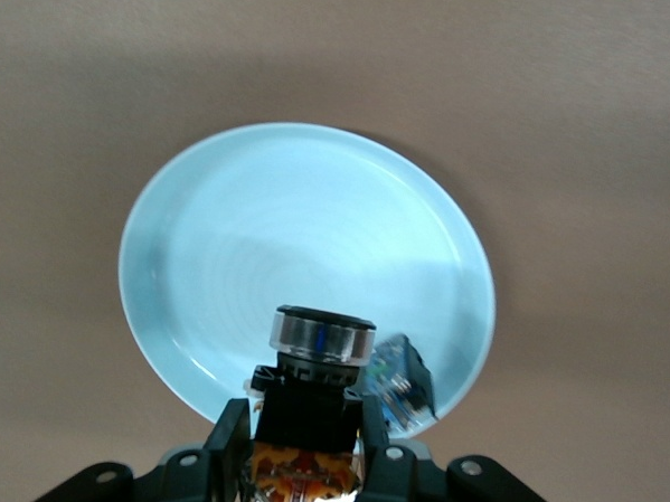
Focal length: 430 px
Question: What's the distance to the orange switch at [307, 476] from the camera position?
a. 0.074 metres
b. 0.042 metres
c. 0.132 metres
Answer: c. 0.132 metres

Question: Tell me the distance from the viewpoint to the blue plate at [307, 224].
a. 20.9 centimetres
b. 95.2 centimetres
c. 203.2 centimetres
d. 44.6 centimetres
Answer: a. 20.9 centimetres

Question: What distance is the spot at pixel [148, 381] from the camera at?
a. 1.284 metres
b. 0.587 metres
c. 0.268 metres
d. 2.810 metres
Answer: c. 0.268 metres

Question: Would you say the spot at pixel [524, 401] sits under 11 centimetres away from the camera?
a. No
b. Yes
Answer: a. No

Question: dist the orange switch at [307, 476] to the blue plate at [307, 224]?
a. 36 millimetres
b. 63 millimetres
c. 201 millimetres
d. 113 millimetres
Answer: d. 113 millimetres

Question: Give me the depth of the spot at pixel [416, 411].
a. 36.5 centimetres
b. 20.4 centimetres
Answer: b. 20.4 centimetres

